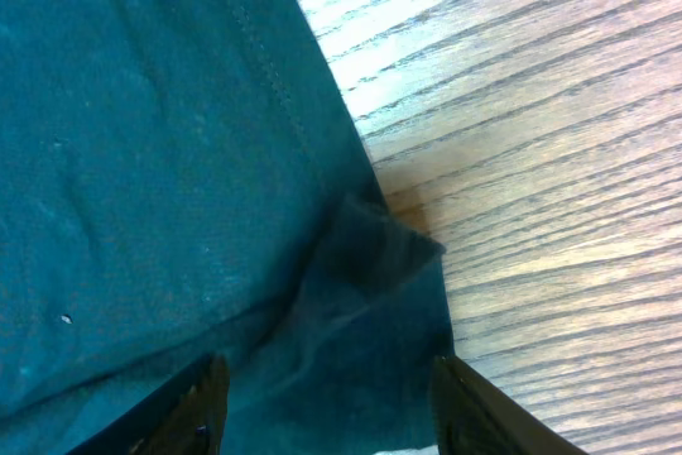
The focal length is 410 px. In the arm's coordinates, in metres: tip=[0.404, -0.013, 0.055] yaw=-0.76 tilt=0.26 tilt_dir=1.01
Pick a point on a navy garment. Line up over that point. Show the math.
Navy garment: pixel (147, 159)
Spot straight below the gripper: (335, 292)
Gap right in the picture ≈ -0.071 m
Gap up in the picture ≈ 0.048 m
Picture right, in the arm's axes = (cos(yaw), sin(yaw)) = (cos(-0.76), sin(-0.76)) = (0.725, -0.689)
Picture up, in the arm's axes = (-sin(yaw), cos(yaw)) = (0.689, 0.725)
Move = gap right × picture right + gap up × picture up = -0.071 × (0.725, -0.689) + 0.048 × (0.689, 0.725) = (-0.018, 0.084) m
Target = tip + move = (0.404, -0.013) + (-0.018, 0.084) = (0.386, 0.071) m
Length of the move = √((-0.018)² + 0.084²) = 0.086 m
Lined up before moving (within 0.02 m)? 0.086 ≥ 0.02, so no
